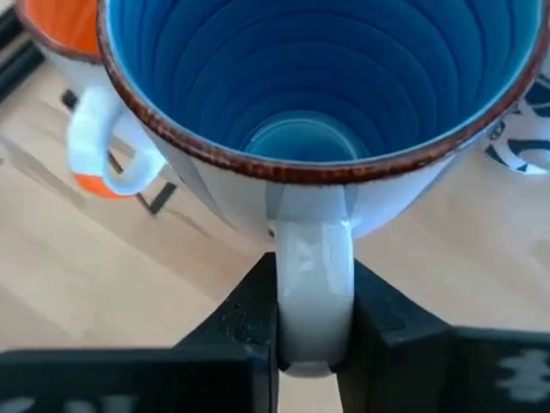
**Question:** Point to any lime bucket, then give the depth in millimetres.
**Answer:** I can't spot any lime bucket.

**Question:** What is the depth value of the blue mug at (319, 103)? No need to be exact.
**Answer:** Approx. 149 mm.

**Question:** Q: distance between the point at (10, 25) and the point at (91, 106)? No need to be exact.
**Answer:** Approx. 422 mm.

